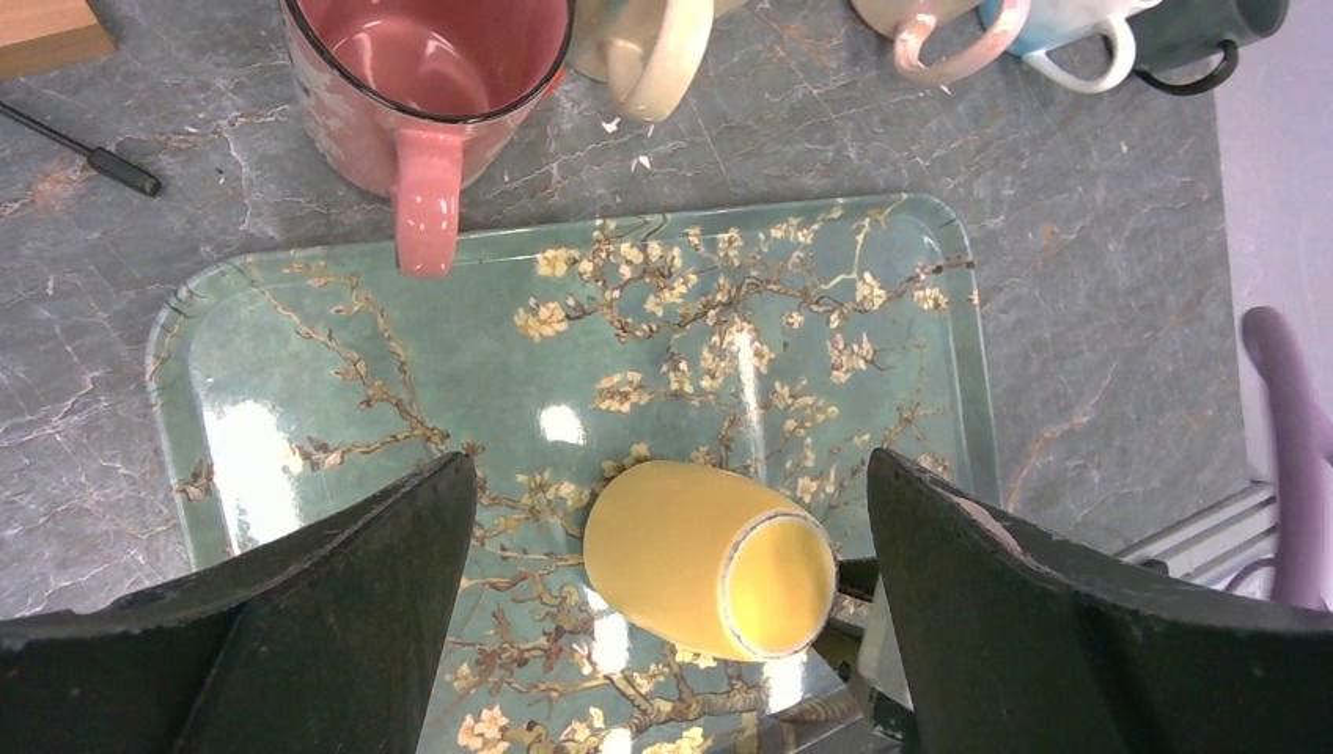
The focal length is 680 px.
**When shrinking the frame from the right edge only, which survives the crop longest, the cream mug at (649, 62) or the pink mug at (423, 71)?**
the pink mug

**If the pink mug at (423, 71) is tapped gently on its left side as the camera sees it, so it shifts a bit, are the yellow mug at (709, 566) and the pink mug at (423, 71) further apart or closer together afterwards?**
closer together

